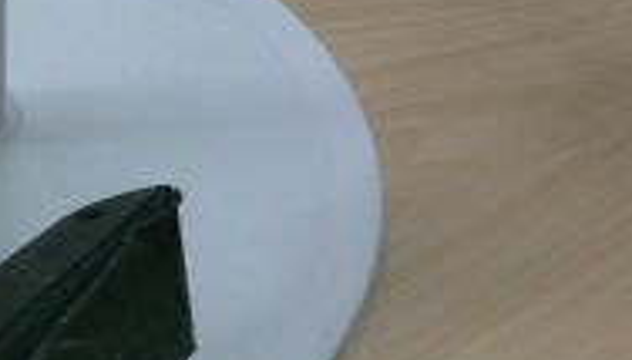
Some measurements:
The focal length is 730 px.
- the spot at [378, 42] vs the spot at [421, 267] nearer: The spot at [421, 267]
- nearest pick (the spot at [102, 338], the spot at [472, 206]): The spot at [102, 338]
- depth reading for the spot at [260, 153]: 0.207m
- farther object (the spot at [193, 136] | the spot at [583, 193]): The spot at [583, 193]
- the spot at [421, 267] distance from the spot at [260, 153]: 0.056m
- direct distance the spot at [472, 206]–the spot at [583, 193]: 0.051m
